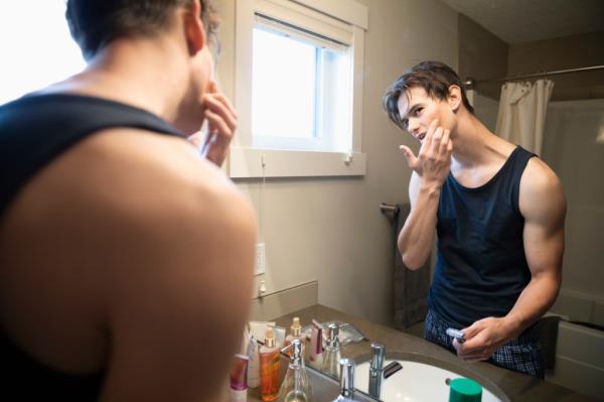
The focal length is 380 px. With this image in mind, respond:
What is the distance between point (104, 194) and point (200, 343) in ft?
0.41

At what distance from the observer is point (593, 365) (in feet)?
3.31

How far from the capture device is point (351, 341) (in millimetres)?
1051

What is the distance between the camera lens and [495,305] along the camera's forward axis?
3.11 feet

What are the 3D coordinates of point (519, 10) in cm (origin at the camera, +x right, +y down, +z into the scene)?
(88, -77, 154)

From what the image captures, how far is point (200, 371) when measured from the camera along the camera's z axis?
11.3 inches

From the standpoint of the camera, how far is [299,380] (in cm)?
86

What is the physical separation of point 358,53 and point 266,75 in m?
0.37

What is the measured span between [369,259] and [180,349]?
1.18 meters

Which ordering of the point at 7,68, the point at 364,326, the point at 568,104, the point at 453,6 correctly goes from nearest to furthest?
the point at 7,68 → the point at 364,326 → the point at 453,6 → the point at 568,104

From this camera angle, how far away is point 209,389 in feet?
0.98

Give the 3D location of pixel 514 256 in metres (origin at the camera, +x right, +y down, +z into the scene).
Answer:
(0.51, 0.13, 0.92)

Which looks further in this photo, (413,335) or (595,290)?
(595,290)

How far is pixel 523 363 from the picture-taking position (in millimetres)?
920

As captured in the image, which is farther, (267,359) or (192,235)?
(267,359)

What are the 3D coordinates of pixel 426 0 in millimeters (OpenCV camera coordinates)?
(502, -808, 1544)

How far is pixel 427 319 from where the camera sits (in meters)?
1.12

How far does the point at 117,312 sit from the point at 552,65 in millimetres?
2140

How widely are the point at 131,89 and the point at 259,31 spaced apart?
87 centimetres

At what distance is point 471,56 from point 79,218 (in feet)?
6.19

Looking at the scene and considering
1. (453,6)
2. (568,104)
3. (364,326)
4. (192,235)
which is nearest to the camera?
(192,235)

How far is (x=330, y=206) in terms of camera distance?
130cm
